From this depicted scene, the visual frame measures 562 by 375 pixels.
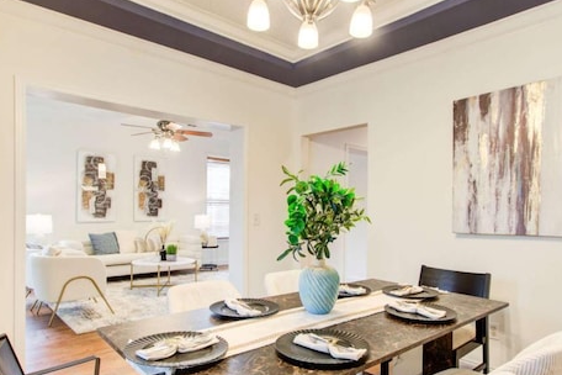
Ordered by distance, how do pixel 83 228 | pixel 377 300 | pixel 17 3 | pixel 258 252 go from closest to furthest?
1. pixel 377 300
2. pixel 17 3
3. pixel 258 252
4. pixel 83 228

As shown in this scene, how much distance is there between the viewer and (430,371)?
1.99 metres

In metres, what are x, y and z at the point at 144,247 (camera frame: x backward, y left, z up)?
(-7.22, 2.40, -1.05)

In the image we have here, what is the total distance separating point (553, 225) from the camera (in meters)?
2.43

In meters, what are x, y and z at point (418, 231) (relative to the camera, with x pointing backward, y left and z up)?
(-3.22, -1.13, -0.36)

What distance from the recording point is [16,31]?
2.74 m

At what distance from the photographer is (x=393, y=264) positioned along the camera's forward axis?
3.40 m

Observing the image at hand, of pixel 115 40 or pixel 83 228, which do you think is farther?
pixel 83 228

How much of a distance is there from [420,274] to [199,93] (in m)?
2.45

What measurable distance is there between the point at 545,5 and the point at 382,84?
53.0 inches

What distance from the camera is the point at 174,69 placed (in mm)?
3502

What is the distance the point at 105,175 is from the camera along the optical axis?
24.0 ft

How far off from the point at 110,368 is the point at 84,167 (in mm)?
4868

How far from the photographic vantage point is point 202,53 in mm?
3535

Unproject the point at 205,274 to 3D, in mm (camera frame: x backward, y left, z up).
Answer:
(-7393, 1370, -1581)

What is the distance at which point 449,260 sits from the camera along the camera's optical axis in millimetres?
3010

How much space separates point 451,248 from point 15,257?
10.0ft

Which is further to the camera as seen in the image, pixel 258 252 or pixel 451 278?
pixel 258 252

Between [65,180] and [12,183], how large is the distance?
15.3 ft

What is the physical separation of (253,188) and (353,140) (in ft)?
5.06

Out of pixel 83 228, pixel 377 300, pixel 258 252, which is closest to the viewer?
pixel 377 300

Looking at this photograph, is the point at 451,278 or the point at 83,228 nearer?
the point at 451,278

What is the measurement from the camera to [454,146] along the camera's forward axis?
117 inches
